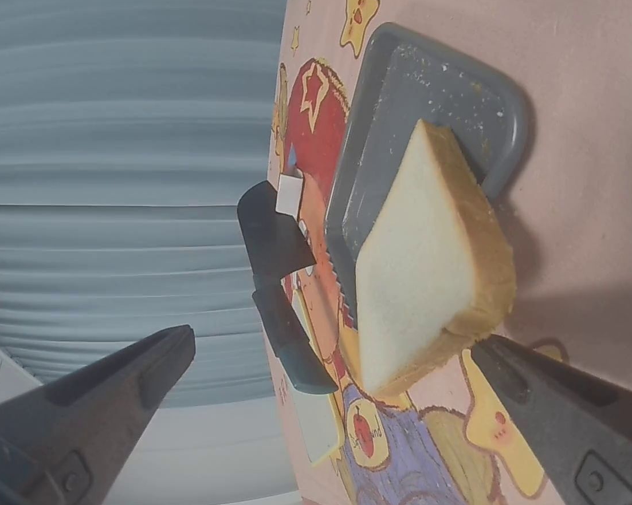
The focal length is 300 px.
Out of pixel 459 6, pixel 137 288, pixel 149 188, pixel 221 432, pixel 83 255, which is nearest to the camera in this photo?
pixel 459 6

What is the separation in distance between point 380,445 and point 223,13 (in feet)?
3.258

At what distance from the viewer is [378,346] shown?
121mm

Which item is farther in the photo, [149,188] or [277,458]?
[277,458]

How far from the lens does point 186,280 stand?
5.083 feet

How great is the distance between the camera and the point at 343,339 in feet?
0.828

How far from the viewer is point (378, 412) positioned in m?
0.198

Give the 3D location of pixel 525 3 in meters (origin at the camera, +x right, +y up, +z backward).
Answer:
(0.066, 0.075, -0.058)

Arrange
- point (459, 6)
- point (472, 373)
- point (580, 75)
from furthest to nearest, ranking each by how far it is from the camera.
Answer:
1. point (472, 373)
2. point (459, 6)
3. point (580, 75)

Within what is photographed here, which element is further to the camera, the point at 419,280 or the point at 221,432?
the point at 221,432

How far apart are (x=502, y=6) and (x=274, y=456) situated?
4.111 m

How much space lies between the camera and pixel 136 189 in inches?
41.24

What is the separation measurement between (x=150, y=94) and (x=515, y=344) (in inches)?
41.89

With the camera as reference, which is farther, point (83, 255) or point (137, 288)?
point (137, 288)

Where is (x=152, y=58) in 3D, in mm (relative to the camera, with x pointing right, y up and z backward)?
(-509, 559, -710)

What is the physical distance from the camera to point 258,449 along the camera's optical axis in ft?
10.730

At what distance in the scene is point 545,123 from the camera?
2.61 inches

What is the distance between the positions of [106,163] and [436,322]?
1229 millimetres

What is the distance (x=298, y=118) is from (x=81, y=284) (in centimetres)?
164.1

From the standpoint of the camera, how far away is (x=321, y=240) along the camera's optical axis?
0.936 feet

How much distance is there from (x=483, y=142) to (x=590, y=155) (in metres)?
0.037

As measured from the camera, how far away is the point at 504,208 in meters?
0.087

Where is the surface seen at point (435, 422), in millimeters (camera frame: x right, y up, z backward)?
(58, -89, -139)
